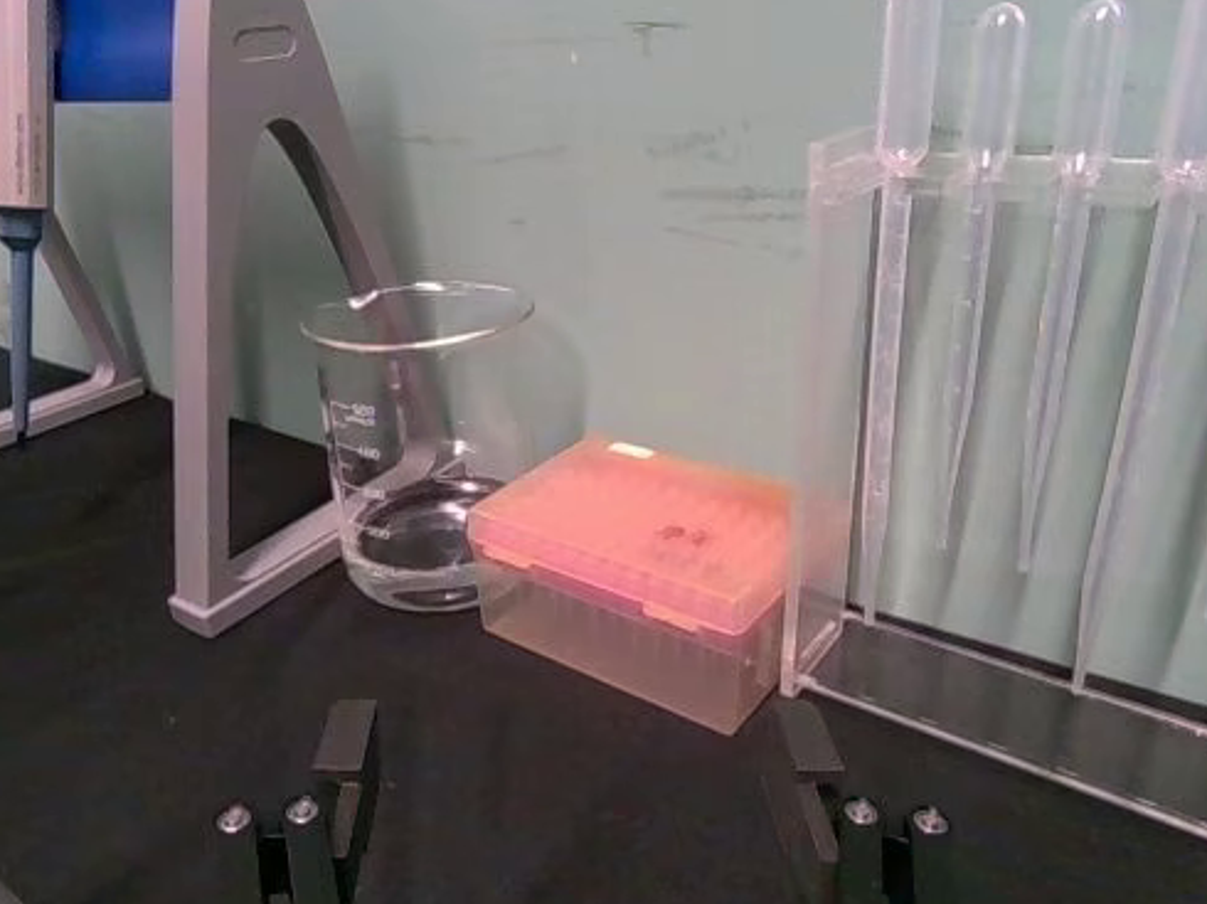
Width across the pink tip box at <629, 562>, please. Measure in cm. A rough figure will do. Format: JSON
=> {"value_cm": 12}
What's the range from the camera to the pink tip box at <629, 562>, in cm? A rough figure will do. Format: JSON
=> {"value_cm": 33}
